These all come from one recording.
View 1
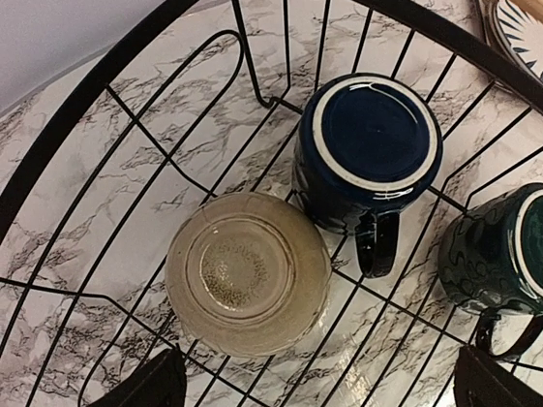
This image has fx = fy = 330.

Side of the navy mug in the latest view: right.
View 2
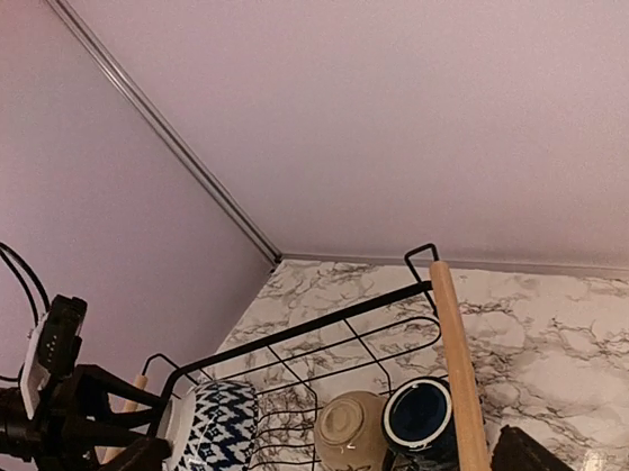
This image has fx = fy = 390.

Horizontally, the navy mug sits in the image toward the right.
